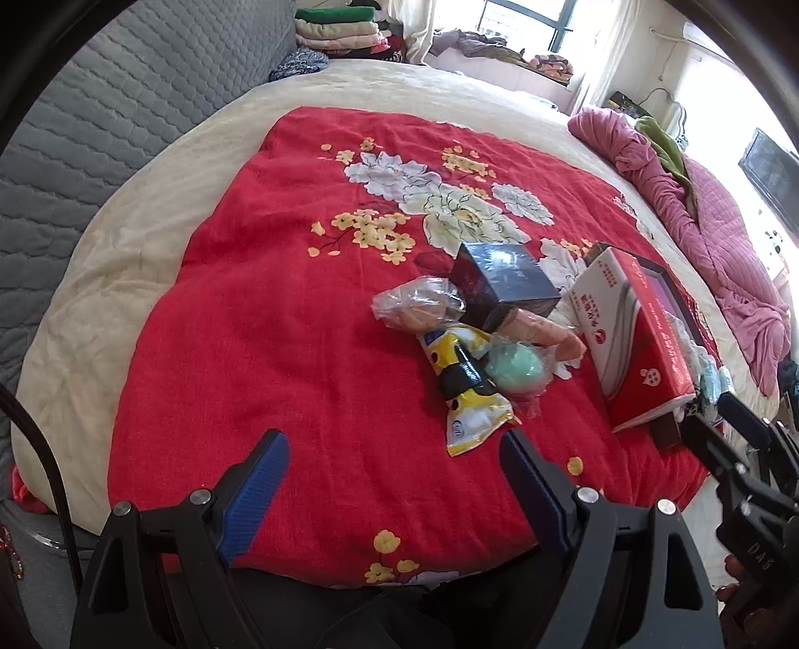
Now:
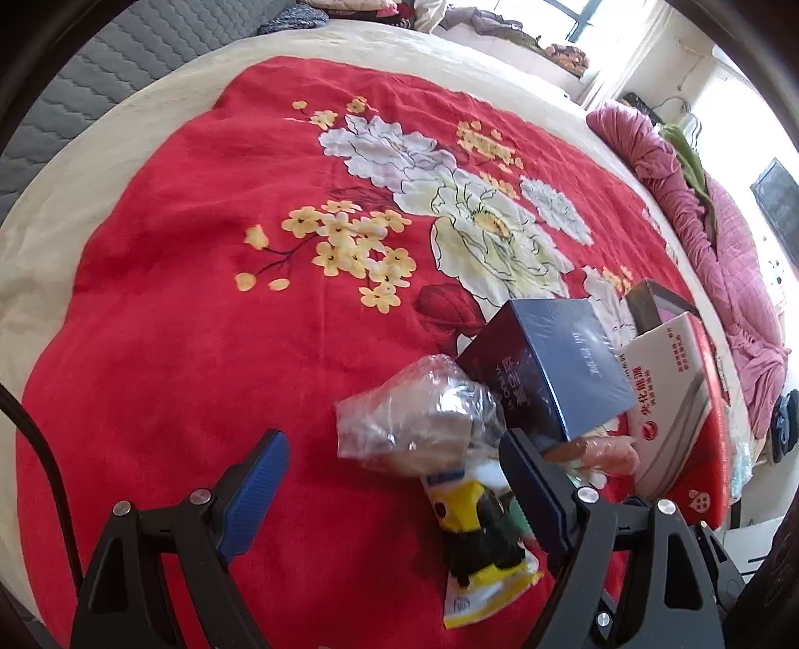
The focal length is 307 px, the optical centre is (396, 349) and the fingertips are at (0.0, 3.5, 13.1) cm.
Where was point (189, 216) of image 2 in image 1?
[271, 218]
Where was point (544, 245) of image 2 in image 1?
[507, 226]
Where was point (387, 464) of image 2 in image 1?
[400, 316]
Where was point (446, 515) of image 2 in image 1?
[438, 359]
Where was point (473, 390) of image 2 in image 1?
[444, 282]
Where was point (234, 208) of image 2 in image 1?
[300, 213]
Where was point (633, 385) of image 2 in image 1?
[582, 307]
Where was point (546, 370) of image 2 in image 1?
[487, 276]
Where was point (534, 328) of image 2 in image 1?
[479, 256]
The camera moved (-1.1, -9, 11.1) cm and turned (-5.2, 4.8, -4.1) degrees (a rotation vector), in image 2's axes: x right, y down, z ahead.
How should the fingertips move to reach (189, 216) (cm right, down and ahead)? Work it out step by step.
In image 1: (271, 218)
Lens distortion: too large to triangulate
Depth by eye ≈ 15.4 cm
Right of the camera ≈ -13.6 cm
Down from the camera ≈ -8.7 cm
From the fingertips = (right, down, depth) − fingertips = (-13.6, -8.7, 15.4) − (0.0, 3.5, 13.1) = (-13.6, -12.2, 2.3) cm
Is that point where the fingertips would close? no
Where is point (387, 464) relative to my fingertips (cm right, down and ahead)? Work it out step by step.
In image 1: (400, 316)
Lens distortion: small
Corrected for the turn = (400, 316) rotated by (5.2, -4.8, 4.1) degrees = (378, 287)
Disparity in y = 287 − 464 = -177 px
Pixels from centre = 287 − 349 = -62 px
Depth = (focal length × move down − pixels from centre × move ahead) / disparity = (307 × (-9) − (-62) × 11.1) / (-177) = (-2763 − (-688.2)) / (-177) = -2074.8 / (-177) = 11.7 cm
Right of the camera ≈ -0.4 cm
Down from the camera ≈ 4.6 cm
From the fingertips = (right, down, depth) − fingertips = (-0.4, 4.6, 11.7) − (0.0, 3.5, 13.1) = (-0.4, 1.1, -1.4) cm
Is that point where the fingertips would close? yes
